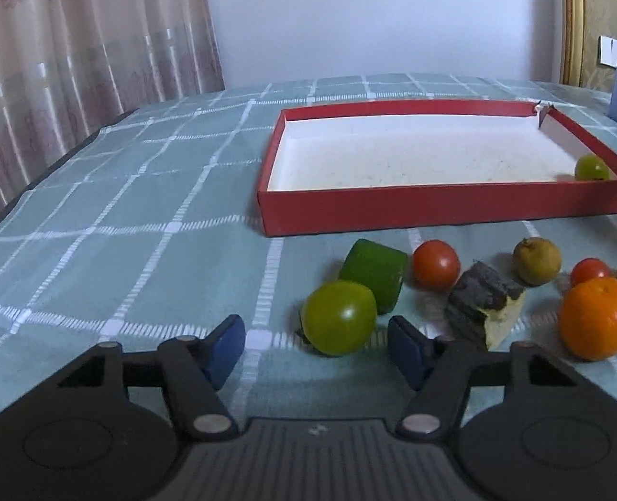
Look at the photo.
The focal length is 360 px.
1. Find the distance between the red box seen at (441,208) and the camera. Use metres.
Around 0.219 m.
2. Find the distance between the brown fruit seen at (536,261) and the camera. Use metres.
Around 0.170 m.
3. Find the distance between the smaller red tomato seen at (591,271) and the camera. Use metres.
Around 0.154 m.
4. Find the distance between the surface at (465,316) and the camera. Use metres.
Around 0.147 m.
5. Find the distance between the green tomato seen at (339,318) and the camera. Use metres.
Around 0.149 m.
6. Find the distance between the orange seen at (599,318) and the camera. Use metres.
Around 0.119 m.
